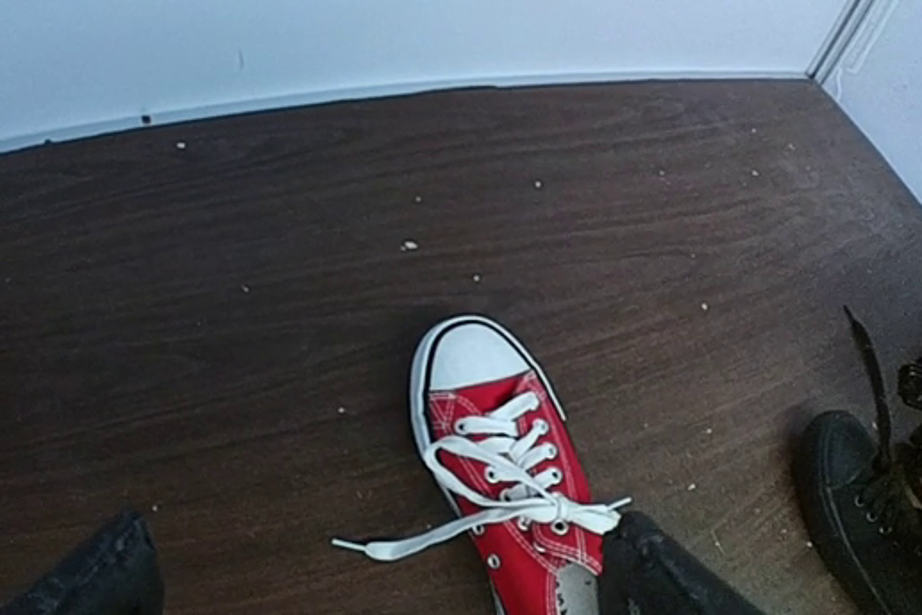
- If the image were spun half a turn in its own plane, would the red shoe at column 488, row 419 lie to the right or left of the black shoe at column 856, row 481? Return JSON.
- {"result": "right"}
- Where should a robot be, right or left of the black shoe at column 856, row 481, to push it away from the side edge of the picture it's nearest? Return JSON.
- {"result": "right"}
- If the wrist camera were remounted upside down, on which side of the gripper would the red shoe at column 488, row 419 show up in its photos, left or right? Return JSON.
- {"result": "left"}
